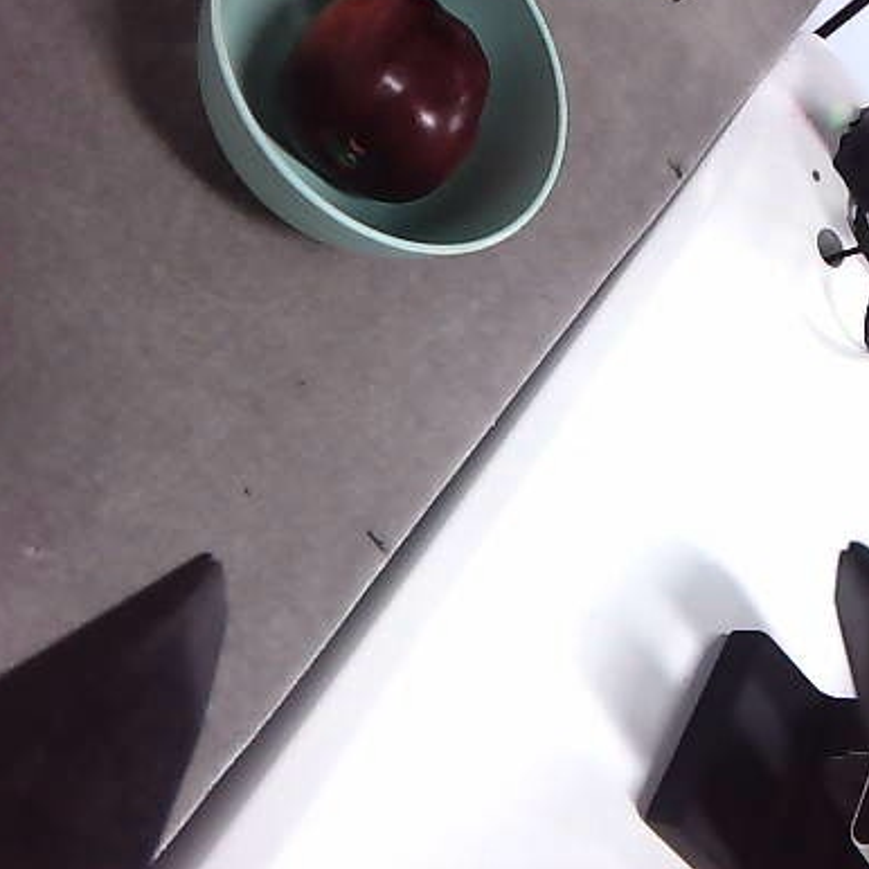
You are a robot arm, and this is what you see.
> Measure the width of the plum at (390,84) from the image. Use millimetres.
63 millimetres
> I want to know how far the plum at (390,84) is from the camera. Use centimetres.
30.5 centimetres
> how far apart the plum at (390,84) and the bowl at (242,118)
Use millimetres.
52 millimetres
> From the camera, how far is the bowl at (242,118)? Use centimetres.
26.9 centimetres
